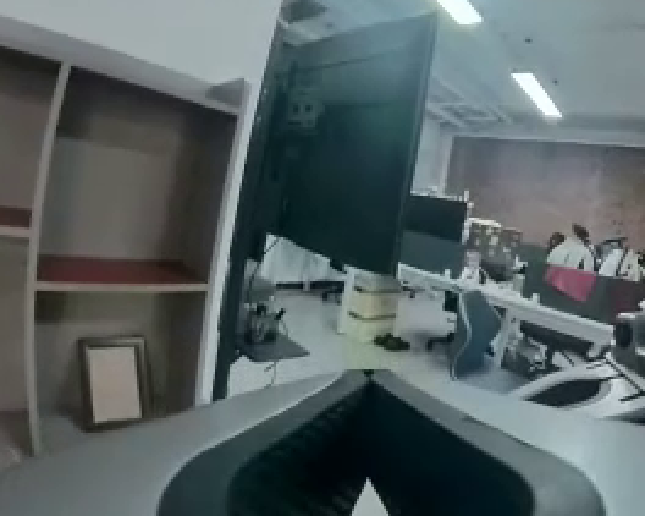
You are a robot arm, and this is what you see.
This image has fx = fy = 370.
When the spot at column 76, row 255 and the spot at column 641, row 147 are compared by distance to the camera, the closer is the spot at column 76, row 255.
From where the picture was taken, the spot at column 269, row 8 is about 63.4 cm away.
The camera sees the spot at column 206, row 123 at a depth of 61.3 cm.
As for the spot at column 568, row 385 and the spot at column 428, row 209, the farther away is the spot at column 428, row 209.
